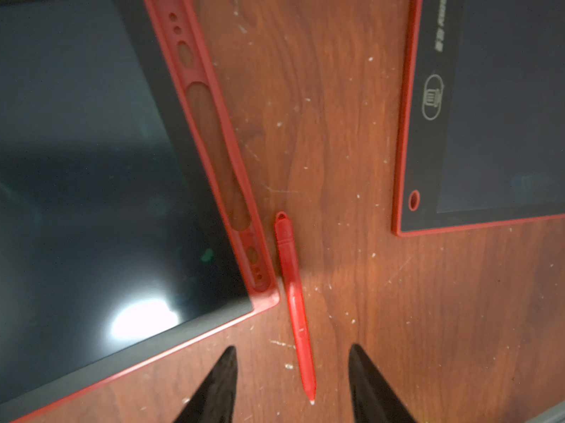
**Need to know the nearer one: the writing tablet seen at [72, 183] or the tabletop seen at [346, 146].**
the writing tablet

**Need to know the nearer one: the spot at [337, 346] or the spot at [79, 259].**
the spot at [79, 259]

